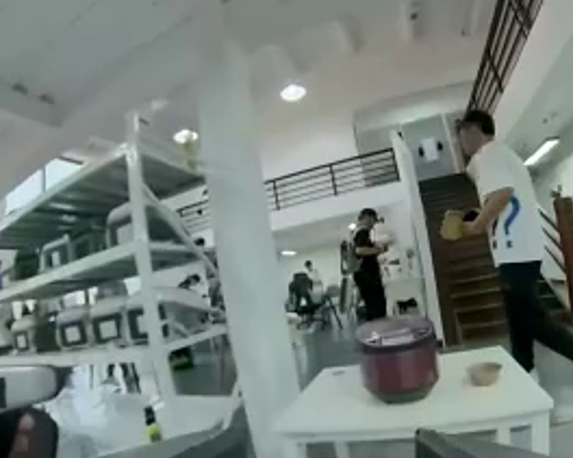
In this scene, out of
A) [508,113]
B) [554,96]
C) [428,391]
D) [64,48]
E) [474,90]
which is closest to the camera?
[428,391]

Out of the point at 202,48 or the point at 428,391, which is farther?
the point at 202,48

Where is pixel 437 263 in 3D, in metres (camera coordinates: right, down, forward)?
(1.493, 0.323, 3.026)

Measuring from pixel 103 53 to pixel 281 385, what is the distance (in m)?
2.388

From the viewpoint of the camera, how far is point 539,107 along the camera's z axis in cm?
306.8

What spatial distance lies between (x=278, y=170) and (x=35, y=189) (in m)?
5.351

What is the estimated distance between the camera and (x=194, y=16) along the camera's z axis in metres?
1.895

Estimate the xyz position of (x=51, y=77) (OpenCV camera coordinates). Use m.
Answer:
(-1.703, -1.128, 2.080)

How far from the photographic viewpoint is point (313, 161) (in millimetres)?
8153

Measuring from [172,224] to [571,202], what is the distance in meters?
3.493

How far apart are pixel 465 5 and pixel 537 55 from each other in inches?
193.67

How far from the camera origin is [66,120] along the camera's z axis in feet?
7.805

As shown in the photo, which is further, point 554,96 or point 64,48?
point 554,96

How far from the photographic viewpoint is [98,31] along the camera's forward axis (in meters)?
1.834

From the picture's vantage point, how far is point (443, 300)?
2.947 metres

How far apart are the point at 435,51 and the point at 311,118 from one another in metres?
3.481

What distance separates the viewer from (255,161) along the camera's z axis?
5.967ft

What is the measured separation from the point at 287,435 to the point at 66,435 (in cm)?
121.2

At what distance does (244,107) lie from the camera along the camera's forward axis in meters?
1.822

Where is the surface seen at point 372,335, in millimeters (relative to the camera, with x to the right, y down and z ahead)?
(255, 317, 921)

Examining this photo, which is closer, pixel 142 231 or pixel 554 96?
pixel 142 231

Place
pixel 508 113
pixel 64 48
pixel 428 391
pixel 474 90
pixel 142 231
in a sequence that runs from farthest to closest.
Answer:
pixel 474 90, pixel 508 113, pixel 64 48, pixel 142 231, pixel 428 391

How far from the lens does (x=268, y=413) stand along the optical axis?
1.451 meters
